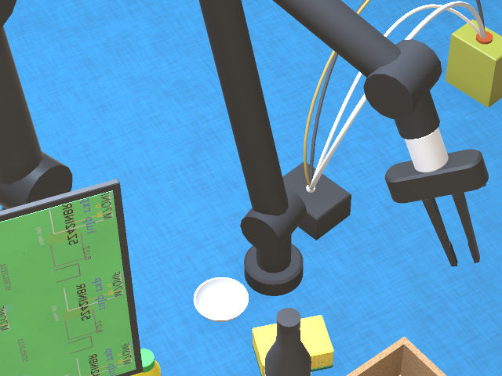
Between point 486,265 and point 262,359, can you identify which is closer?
point 262,359

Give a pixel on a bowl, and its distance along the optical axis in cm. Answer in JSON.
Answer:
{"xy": [220, 299], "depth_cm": 194.9}

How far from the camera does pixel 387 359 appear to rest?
180.0 centimetres

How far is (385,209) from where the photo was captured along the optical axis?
2.072 meters

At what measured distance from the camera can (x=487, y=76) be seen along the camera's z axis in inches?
85.92

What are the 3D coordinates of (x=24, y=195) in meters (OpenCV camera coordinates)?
(-0.321, 0.011, 1.874)

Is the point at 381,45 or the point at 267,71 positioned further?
the point at 267,71

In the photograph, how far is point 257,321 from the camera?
1.926 meters

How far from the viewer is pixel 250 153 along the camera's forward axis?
178.3cm

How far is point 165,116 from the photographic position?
2.222 metres

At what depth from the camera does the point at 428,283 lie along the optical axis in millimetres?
1971

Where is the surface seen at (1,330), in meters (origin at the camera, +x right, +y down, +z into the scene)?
(-0.291, 0.167, 1.545)

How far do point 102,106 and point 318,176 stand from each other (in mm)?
467

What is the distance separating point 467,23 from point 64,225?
3.253 ft

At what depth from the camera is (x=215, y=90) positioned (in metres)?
2.264

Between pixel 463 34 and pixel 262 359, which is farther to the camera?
pixel 463 34

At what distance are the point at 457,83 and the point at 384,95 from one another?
2.351ft

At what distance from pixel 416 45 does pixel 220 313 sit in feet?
1.832
